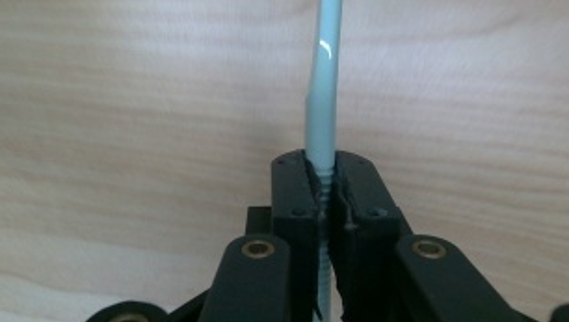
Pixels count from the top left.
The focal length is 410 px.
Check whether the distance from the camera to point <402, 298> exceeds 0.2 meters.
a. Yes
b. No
b.
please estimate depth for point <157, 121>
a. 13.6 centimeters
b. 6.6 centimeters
a.
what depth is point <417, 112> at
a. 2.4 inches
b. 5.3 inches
b.
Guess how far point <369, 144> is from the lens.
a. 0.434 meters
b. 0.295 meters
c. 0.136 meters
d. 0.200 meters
c.
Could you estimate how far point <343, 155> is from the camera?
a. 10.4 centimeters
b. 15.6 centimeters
a.
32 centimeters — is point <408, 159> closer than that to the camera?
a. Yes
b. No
a.
